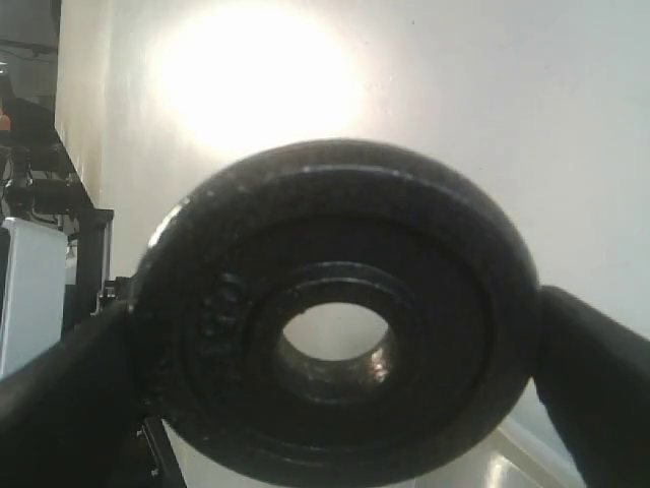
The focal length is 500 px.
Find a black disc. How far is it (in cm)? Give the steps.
Position in the image: (310, 224)
Edge pixels: (133, 313), (536, 313)
Size in the image = 536 - 133 = 403 px
Actual size: about 7.8 cm
Depth = focal length * actual size / size in the image = 500 * 7.8 / 403 = 9.7 cm
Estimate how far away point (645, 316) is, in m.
0.149
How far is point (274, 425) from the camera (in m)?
0.105
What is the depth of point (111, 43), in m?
0.982
